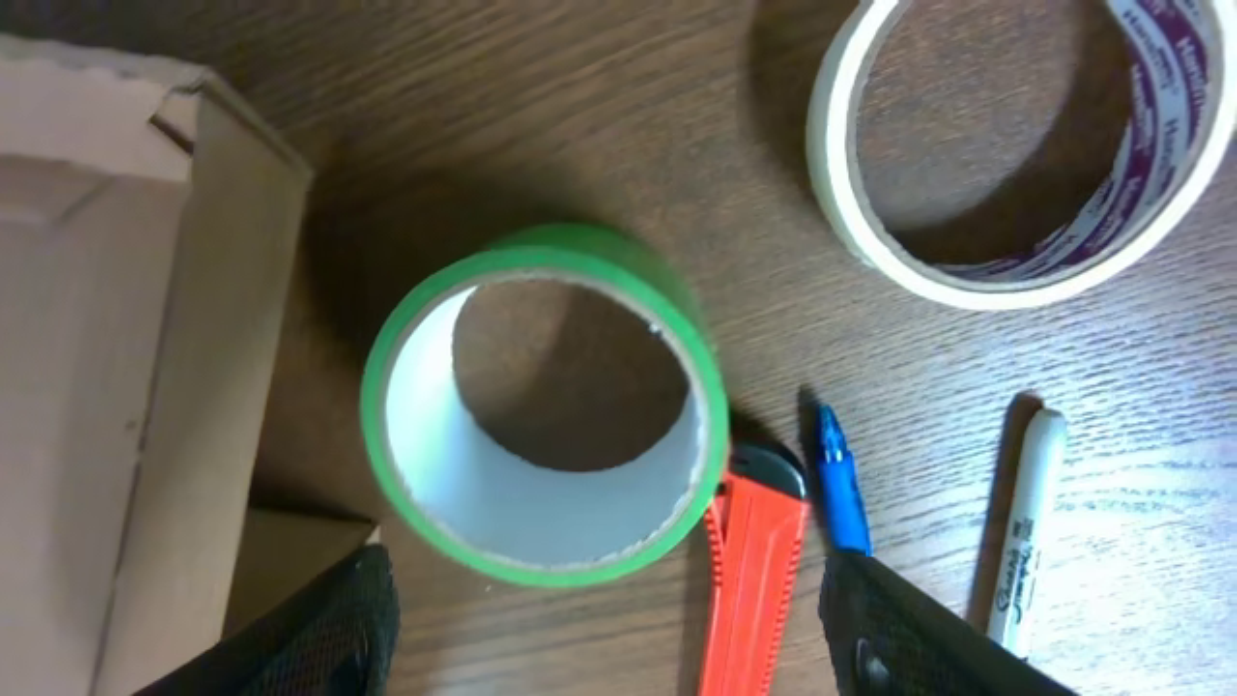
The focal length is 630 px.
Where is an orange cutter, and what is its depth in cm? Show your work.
Position in the image: (758, 509)
Edges: (711, 566), (793, 583)
Span in the image = √((793 - 711)² + (583 - 566)²) = 84 px
Physical span ≈ 2.7 cm
Distance from the camera = focal length × physical span / span in the image = 630 × 2.7 / 84 = 20.2 cm
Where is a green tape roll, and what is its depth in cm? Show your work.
Position in the image: (547, 528)
Edges: (385, 493), (705, 339)
Span in the image = √((705 - 385)² + (493 - 339)²) = 355 px
Physical span ≈ 9.0 cm
Distance from the camera = focal length × physical span / span in the image = 630 × 9.0 / 355 = 16.0 cm
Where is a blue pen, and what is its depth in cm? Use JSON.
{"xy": [835, 461], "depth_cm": 19.2}
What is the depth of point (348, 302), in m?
0.199
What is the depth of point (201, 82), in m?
0.107
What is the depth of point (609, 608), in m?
0.227
